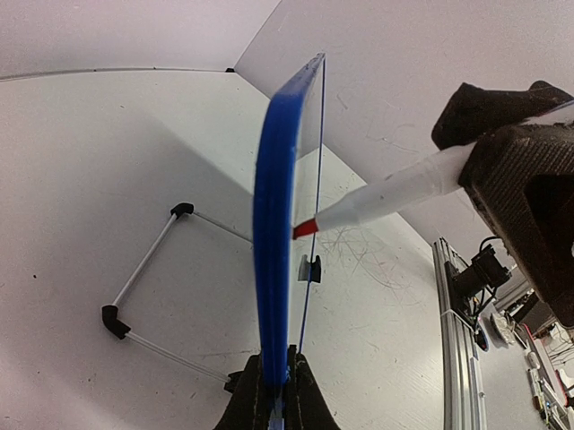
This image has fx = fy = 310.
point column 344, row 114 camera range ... 74.0 centimetres.
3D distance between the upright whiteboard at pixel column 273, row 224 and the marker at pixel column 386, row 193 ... 2.9 centimetres.
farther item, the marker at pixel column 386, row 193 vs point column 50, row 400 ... Point column 50, row 400.
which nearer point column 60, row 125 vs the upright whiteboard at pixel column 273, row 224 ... The upright whiteboard at pixel column 273, row 224.
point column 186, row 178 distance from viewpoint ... 34.5 centimetres.
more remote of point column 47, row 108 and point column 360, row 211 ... Point column 47, row 108.
